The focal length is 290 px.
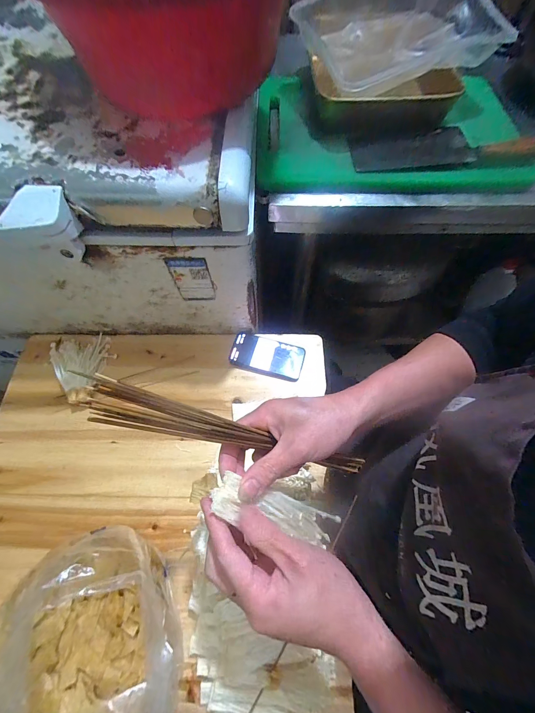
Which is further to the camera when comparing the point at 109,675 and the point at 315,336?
the point at 315,336

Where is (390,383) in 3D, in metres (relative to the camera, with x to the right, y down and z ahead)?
(0.132, 0.029, 0.306)

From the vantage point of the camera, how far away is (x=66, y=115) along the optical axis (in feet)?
1.348

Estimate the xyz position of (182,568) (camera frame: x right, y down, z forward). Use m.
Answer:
(-0.143, 0.357, 0.480)

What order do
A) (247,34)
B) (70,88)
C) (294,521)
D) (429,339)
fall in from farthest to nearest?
(70,88) → (247,34) → (429,339) → (294,521)

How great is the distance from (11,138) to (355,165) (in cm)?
48.8

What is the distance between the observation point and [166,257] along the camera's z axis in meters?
0.444

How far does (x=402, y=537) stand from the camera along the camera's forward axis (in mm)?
271

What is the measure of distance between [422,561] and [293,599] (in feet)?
0.403

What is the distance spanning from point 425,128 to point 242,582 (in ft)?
2.188

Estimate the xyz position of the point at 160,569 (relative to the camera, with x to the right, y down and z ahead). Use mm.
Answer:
(-167, 333, 445)

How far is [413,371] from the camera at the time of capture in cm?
31.8

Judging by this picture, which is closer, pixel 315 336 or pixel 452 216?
pixel 452 216

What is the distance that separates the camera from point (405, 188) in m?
0.463

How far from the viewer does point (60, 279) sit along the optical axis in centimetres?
50.1

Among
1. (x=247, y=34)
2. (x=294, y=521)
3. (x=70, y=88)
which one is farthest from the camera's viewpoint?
(x=70, y=88)

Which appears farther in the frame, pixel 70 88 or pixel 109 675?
pixel 70 88

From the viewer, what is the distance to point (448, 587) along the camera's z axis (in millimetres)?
228

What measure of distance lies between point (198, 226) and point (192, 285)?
13.6 centimetres

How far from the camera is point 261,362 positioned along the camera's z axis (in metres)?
0.616

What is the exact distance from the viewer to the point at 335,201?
460 mm

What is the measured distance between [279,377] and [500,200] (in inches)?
19.01

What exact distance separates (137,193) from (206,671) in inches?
26.03
